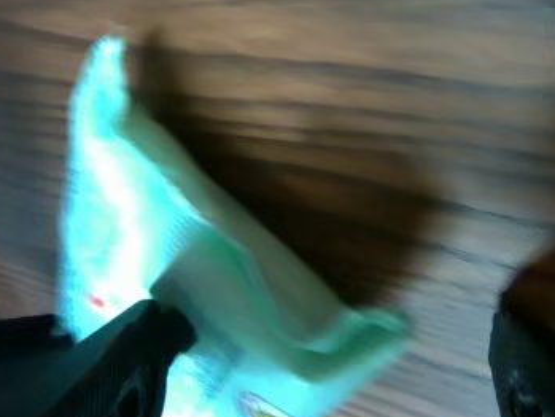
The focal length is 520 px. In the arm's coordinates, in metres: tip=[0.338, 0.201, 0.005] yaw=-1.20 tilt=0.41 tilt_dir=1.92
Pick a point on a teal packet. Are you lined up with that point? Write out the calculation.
Teal packet: at (167, 244)
Where the gripper would land: (333, 329)
Offset right in the picture ≈ -0.031 m
Offset up in the picture ≈ 0.013 m
Picture right, in the arm's axes = (cos(yaw), sin(yaw)) = (cos(-1.20), sin(-1.20)) = (0.362, -0.932)
Picture up, in the arm's axes = (-sin(yaw), cos(yaw)) = (0.932, 0.362)
Move = offset right * picture right + offset up * picture up = -0.031 * (0.362, -0.932) + 0.013 * (0.932, 0.362) = (0.001, 0.034) m
Goal = tip + move = (0.338, 0.201) + (0.001, 0.034) = (0.339, 0.235) m
Length of the move = sqrt(0.001^2 + 0.034^2) = 0.034 m
Lined up (within 0.02 m)? 0.034 >= 0.02, so no
